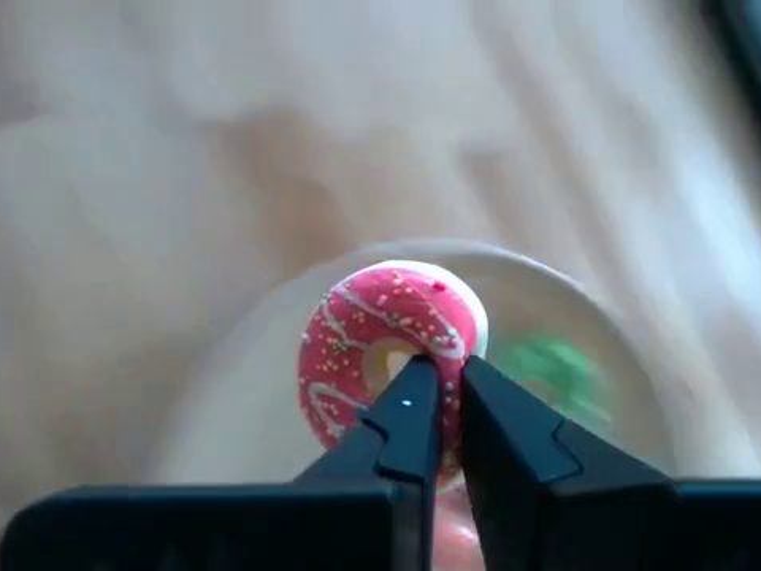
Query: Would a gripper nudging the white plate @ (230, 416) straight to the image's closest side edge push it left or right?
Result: Left
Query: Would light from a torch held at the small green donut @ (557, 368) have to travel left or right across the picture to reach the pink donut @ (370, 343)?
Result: Left
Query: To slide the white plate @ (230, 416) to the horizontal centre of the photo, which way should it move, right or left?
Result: Right
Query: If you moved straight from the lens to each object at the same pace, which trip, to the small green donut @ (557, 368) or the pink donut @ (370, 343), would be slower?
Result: The small green donut
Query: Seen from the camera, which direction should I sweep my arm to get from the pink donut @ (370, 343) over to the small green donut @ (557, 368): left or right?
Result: Right
